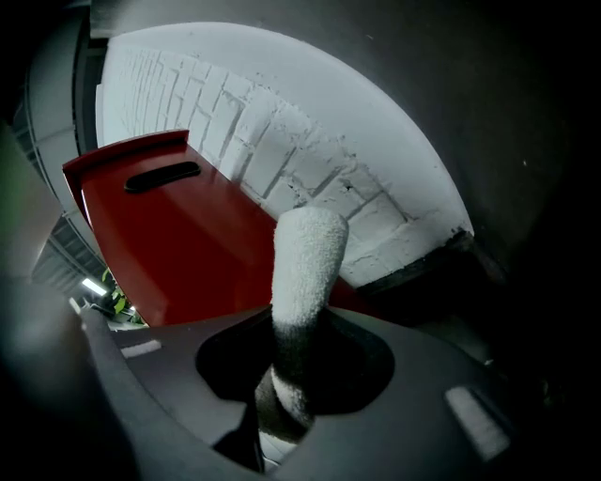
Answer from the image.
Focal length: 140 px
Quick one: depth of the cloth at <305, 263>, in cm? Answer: 8.6 centimetres or so.
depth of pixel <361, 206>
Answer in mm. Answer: Close to 198 millimetres.
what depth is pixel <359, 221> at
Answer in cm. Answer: Roughly 21.1 centimetres.
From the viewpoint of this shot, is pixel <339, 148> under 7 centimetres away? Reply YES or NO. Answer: NO
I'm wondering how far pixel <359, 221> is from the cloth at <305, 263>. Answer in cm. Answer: Close to 15.8 centimetres.
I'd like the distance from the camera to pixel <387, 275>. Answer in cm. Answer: The camera is 22.5 centimetres from pixel <387, 275>.
